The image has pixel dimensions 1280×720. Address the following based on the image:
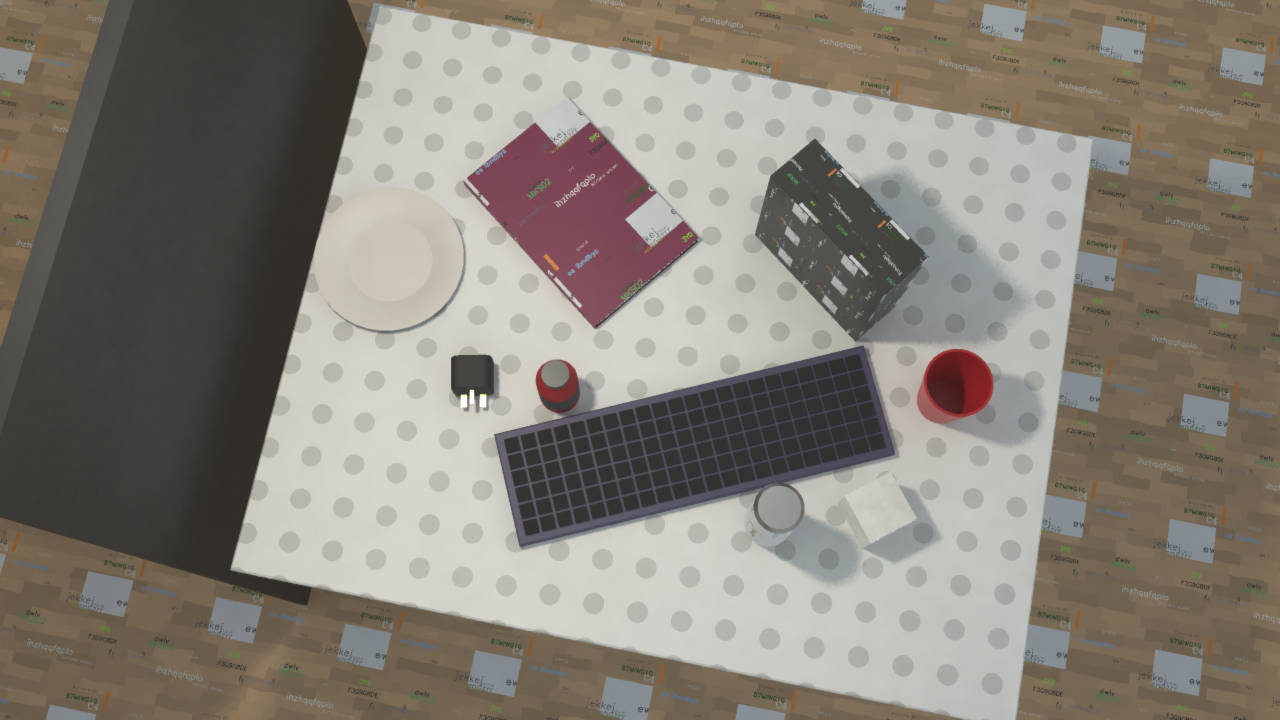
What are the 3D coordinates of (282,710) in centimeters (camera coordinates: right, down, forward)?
(-53.6, 52.5, 214.2)

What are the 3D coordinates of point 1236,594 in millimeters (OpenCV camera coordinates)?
(915, 360, 2190)

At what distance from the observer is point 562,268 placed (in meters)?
1.654

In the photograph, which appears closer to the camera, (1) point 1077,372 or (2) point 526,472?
(2) point 526,472

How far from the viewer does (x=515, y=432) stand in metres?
1.611

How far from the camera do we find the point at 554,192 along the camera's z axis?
1.676 m

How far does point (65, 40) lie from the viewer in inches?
94.18

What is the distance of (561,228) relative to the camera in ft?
5.465

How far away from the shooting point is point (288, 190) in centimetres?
168.8

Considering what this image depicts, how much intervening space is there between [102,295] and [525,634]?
109.2cm

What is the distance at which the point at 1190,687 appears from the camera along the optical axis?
2.157 metres

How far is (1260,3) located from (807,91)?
44.64 inches

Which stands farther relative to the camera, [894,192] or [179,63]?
[894,192]

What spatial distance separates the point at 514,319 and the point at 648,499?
0.863 ft

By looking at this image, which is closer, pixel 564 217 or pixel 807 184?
pixel 807 184

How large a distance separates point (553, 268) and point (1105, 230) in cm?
109.4

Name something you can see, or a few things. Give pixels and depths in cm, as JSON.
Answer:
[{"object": "bottle", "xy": [558, 385], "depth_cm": 153.6}, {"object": "keyboard", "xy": [692, 445], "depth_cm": 160.6}]

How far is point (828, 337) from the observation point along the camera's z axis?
165.3 cm
